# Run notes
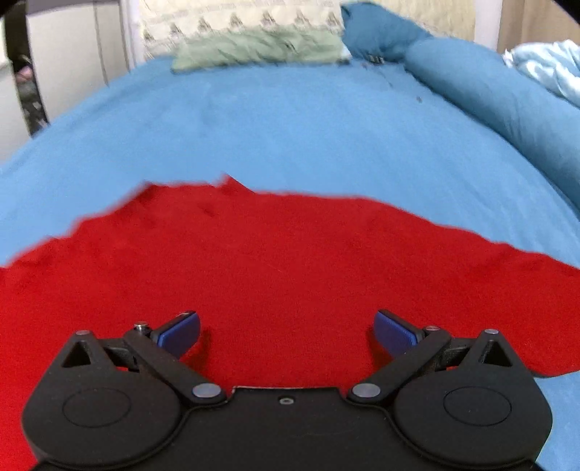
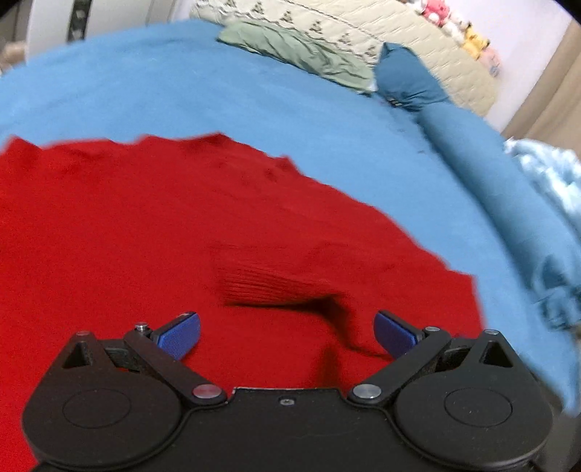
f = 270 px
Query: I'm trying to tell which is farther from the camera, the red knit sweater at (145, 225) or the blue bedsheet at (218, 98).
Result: the blue bedsheet
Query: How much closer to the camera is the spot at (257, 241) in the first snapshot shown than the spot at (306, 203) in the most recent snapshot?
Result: 0.075m
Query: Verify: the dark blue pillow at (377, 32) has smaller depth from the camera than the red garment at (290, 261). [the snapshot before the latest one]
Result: nope
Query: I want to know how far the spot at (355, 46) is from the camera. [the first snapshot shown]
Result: 0.854m
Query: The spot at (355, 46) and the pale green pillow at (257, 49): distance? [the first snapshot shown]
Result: 0.443m
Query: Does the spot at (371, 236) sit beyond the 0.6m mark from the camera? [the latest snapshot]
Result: nope
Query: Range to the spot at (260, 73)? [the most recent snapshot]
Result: 0.562m
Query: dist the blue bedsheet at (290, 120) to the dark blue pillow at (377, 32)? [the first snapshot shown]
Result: 0.930m
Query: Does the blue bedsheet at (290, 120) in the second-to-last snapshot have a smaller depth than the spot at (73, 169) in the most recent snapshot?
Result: nope
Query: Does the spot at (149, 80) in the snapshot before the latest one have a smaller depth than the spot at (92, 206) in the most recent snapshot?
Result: nope
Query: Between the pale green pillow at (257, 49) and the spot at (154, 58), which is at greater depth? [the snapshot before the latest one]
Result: the spot at (154, 58)
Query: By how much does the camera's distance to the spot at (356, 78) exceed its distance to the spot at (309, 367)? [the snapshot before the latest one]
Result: 0.481m
